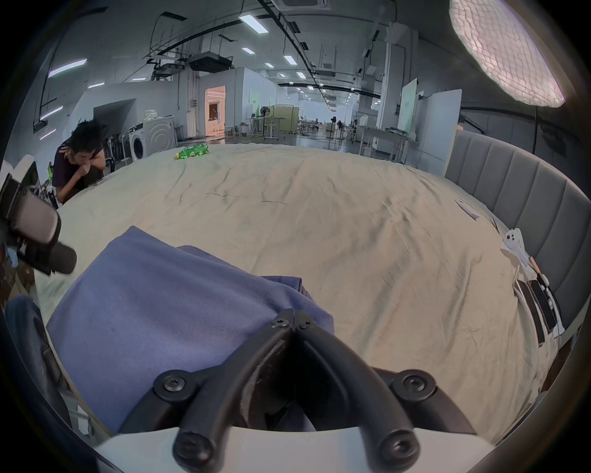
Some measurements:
What's the range from the camera to point (409, 178)? Roughly is fine. Write numbers in words.
Fifty-nine centimetres

depth check: point (178, 345) beyond point (239, 252)? Answer yes or no.
No

How far away does point (334, 146) sit from the point where this was shot? Roughly is fine. Write numbers in words.
Four hundred fifty-six centimetres

Has point (424, 231) got more than 10 centimetres of space between it and the camera? Answer yes or no.
Yes

Point (214, 325) is how far from the camera? Roughly is fine. Write numbers in words.
Eleven centimetres

Can you tell how far point (171, 179) is from the camera? Roughly is fine. Write numbers in words.
Thirty-nine centimetres

How much is the distance from point (409, 178) to point (214, 325)? Roughly is fine. Write numbers in words.
Seventy-eight centimetres

